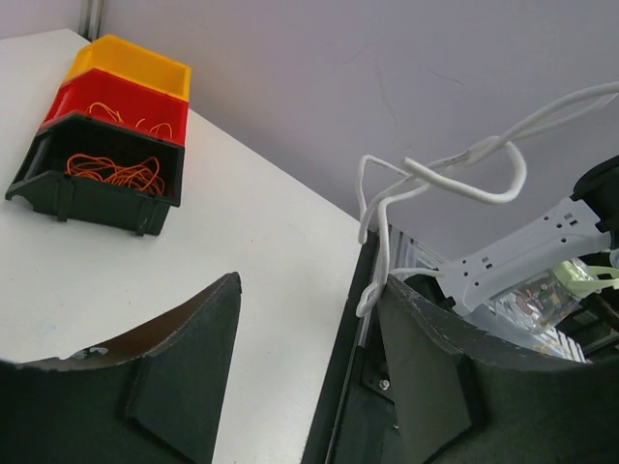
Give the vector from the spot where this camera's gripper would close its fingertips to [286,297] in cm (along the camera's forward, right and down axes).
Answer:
(41.6, -3.6, 7.1)

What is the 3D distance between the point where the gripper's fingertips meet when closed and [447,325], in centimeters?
6.7

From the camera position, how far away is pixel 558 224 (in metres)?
0.45

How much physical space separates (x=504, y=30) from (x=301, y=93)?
352 millimetres

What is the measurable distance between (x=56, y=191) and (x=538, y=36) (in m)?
0.70

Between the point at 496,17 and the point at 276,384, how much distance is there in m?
0.62

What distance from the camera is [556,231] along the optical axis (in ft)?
1.45

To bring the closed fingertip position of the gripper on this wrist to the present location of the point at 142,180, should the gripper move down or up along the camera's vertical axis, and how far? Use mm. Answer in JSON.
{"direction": "up", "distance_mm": 98}

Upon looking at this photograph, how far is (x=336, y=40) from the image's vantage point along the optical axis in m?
0.65

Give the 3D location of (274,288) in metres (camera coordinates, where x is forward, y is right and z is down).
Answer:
(0.564, -0.056, 0.075)

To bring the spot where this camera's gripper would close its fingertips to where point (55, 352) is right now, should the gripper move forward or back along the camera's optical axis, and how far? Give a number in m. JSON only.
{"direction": "forward", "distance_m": 0.220}

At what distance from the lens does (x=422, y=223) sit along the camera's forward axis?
0.82m

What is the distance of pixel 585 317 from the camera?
1807 millimetres

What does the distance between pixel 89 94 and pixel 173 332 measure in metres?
0.61

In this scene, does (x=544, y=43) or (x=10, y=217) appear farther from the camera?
(x=544, y=43)

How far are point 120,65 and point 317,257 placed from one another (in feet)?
1.57

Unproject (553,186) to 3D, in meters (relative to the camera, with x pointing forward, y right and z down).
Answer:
(0.695, 0.447, -0.096)

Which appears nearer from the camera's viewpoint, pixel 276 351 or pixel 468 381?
pixel 468 381

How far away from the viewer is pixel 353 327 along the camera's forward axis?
1.961 ft

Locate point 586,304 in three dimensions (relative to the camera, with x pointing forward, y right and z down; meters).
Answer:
(1.761, 1.288, 0.314)

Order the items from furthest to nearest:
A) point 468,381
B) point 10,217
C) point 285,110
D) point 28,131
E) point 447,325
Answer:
point 285,110
point 28,131
point 10,217
point 447,325
point 468,381

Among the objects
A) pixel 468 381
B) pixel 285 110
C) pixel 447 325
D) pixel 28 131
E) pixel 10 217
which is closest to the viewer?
pixel 468 381

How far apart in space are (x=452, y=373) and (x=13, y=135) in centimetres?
62.2

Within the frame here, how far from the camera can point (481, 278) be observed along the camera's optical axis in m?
0.48

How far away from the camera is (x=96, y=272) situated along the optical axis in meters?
0.44

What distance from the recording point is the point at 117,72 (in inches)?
25.93

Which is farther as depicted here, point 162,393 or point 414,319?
point 414,319
